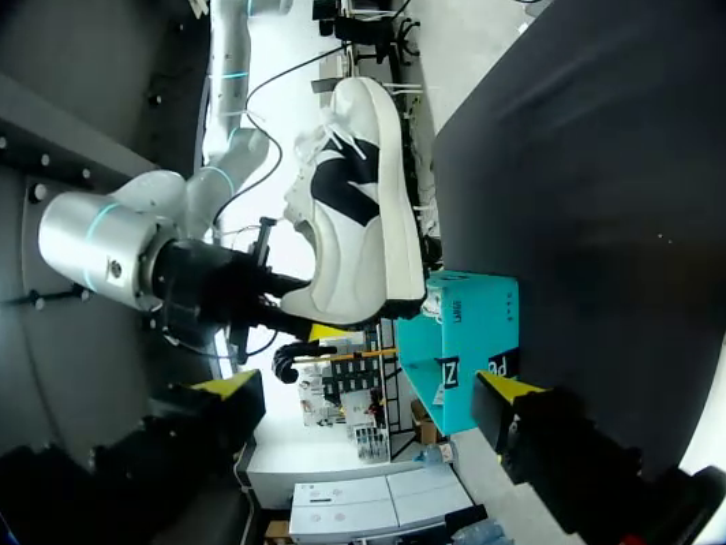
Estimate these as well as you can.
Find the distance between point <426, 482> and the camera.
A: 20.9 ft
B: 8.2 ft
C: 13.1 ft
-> B: 8.2 ft
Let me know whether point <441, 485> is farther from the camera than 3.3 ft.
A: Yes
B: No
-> A: Yes
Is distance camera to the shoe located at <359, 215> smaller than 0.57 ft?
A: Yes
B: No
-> B: No
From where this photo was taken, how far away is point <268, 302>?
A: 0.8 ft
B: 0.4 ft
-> A: 0.8 ft
